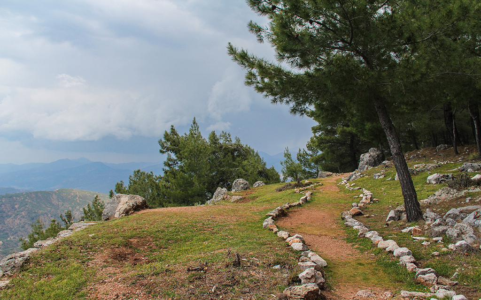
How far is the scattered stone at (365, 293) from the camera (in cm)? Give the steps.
Opposite edges: (355, 295), (373, 293)
Physical span ≈ 36.9 cm
Apparent span = √((373 - 355)² + (295 - 293)²) = 18 px
Focal length ≈ 250 px
Distance from the camera = focal length · physical span / apparent span = 250 · 36.9 / 18 = 512.5 cm
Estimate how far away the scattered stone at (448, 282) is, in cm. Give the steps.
Opposite edges: (438, 277), (457, 284)
Physical span ≈ 40.0 cm
Apparent span = √((457 - 438)² + (284 - 277)²) = 20 px
Distance from the camera = focal length · physical span / apparent span = 250 · 40.0 / 20 = 500.0 cm
